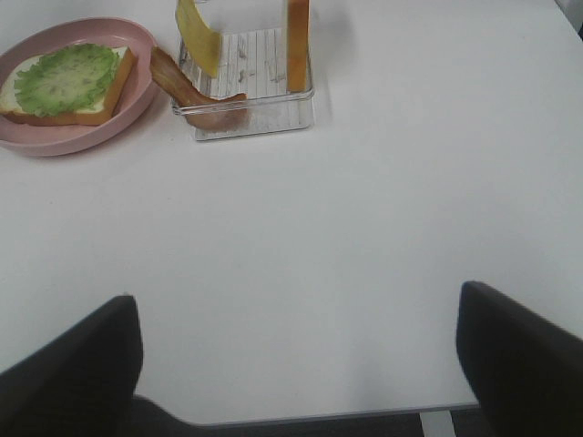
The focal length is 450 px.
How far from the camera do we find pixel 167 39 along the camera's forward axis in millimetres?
560

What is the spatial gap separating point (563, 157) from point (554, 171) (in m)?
0.018

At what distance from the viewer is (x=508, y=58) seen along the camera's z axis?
466mm

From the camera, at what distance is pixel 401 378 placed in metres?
0.307

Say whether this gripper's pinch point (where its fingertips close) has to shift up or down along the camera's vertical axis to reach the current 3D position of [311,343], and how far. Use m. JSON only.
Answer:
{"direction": "down", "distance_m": 0.070}

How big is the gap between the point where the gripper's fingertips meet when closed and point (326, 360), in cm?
21.5

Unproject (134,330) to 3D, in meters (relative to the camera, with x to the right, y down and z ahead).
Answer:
(-0.039, 0.032, 0.115)

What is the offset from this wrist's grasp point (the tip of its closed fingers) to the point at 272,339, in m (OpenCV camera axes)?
(-0.014, 0.068, 0.212)

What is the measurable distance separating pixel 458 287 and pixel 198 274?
201 millimetres

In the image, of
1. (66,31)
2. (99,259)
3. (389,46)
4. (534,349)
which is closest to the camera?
(534,349)

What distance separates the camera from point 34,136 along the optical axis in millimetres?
476

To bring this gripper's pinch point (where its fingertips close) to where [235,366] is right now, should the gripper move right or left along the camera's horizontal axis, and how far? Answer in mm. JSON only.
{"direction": "left", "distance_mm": 40}

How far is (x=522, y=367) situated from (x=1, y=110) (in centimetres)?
53.5

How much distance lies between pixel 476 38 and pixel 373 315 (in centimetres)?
33.0

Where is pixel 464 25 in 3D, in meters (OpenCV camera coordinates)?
(0.189, -0.195, 0.504)

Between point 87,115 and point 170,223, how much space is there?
0.156 metres

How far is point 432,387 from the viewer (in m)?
0.301

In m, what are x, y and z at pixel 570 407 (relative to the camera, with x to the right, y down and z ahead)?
(0.047, 0.035, 0.078)

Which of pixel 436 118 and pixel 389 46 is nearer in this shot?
pixel 436 118

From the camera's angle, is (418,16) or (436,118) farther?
(418,16)

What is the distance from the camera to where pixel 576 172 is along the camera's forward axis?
14.98 inches

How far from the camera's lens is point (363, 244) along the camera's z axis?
0.367 m

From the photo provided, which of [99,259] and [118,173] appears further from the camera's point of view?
[118,173]

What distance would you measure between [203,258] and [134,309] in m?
0.266

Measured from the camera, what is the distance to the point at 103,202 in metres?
0.425

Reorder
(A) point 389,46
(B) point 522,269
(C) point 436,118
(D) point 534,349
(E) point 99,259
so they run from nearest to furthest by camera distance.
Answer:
1. (D) point 534,349
2. (B) point 522,269
3. (E) point 99,259
4. (C) point 436,118
5. (A) point 389,46

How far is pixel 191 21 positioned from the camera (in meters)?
0.489
